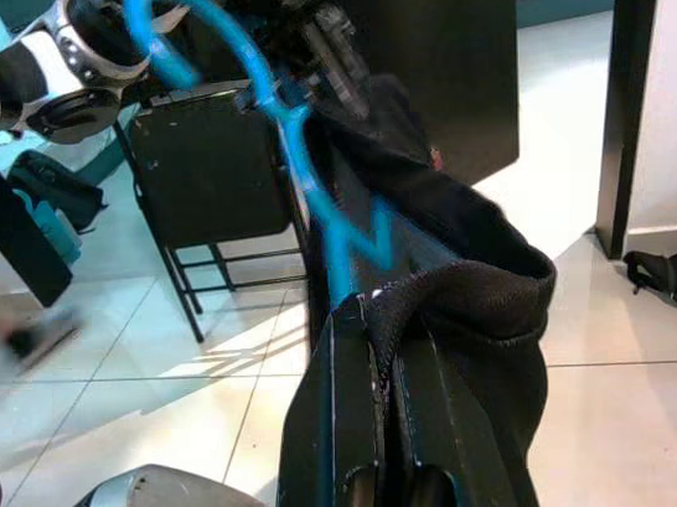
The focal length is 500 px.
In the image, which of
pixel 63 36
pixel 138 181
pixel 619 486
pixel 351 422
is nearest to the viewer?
pixel 351 422

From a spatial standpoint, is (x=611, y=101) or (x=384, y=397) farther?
(x=611, y=101)

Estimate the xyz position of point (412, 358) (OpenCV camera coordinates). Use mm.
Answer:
(11, 16, 78)

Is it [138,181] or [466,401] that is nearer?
[466,401]

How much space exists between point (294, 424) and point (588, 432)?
1.046 meters

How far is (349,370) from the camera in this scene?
0.074 metres

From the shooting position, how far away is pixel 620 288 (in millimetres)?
1163

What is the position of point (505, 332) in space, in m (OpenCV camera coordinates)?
(0.036, 0.017, 0.108)

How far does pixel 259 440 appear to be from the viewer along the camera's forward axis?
112.2 centimetres

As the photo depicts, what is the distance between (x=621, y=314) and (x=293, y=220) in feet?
2.538

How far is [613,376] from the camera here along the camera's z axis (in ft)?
3.322

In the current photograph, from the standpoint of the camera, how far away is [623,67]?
1.050 meters

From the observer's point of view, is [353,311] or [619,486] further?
[619,486]

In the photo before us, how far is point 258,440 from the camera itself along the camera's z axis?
1.123 m

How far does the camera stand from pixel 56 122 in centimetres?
34.2

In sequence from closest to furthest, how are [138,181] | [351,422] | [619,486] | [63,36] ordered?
1. [351,422]
2. [63,36]
3. [619,486]
4. [138,181]

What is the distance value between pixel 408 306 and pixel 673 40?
3.887 feet

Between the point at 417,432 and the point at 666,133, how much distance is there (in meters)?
1.233

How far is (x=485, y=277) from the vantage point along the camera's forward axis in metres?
0.099

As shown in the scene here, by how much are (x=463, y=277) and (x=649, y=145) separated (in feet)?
3.928

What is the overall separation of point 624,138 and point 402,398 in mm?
1214

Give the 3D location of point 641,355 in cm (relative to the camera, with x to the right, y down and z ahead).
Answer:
(62.2, 20.9, 103.0)

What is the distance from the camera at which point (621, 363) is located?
1025 millimetres
